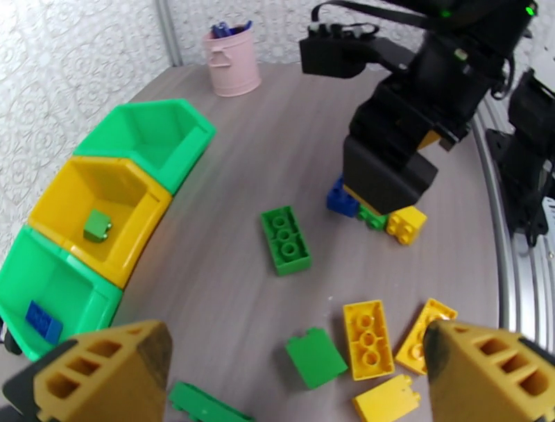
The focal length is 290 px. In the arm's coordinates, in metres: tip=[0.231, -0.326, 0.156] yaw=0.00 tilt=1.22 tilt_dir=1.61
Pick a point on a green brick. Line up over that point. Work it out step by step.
Green brick: pixel (318, 362)
Spot straight below the gripper: (310, 380)
Gap right in the picture ≈ 0.006 m
Gap up in the picture ≈ 0.014 m
Picture right, in the arm's axes = (cos(yaw), sin(yaw)) = (cos(0.00), sin(0.00)) = (1.000, 0.000)
Picture up, in the arm's axes = (-sin(yaw), cos(yaw)) = (0.000, 1.000)
Move = gap right · picture right + gap up · picture up = 0.006 · (1.000, 0.000) + 0.014 · (0.000, 1.000) = (0.006, 0.014) m
Target = tip + move = (0.231, -0.326) + (0.006, 0.014) = (0.237, -0.312) m
Distance to move = √(0.006² + 0.014²) = 0.015 m
Lined up already (within 0.02 m)? 0.015 < 0.02, so yes
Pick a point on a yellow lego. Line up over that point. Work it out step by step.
Yellow lego: pixel (370, 353)
Spot straight below the gripper: (310, 380)
Gap right in the picture ≈ 0.047 m
Gap up in the picture ≈ 0.020 m
Picture right, in the arm's axes = (cos(yaw), sin(yaw)) = (cos(0.00), sin(0.00)) = (1.000, 0.000)
Picture up, in the arm's axes = (-sin(yaw), cos(yaw)) = (0.000, 1.000)
Move = gap right · picture right + gap up · picture up = 0.047 · (1.000, 0.000) + 0.020 · (0.000, 1.000) = (0.047, 0.020) m
Target = tip + move = (0.231, -0.326) + (0.047, 0.020) = (0.278, -0.306) m
Distance to move = √(0.047² + 0.020²) = 0.051 m
Lined up already (within 0.02 m)? 0.051 ≥ 0.02, so no
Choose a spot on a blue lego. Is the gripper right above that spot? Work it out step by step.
Blue lego: pixel (340, 203)
Spot straight below the gripper: (310, 380)
Gap right in the picture ≈ 0.036 m
Gap up in the picture ≈ 0.171 m
Picture right, in the arm's axes = (cos(yaw), sin(yaw)) = (cos(0.00), sin(0.00)) = (1.000, 0.000)
Picture up, in the arm's axes = (-sin(yaw), cos(yaw)) = (0.000, 1.000)
Move = gap right · picture right + gap up · picture up = 0.036 · (1.000, 0.000) + 0.171 · (0.000, 1.000) = (0.036, 0.171) m
Target = tip + move = (0.231, -0.326) + (0.036, 0.171) = (0.267, -0.155) m
Distance to move = √(0.036² + 0.171²) = 0.175 m
Lined up (within 0.02 m)? 0.175 ≥ 0.02, so no
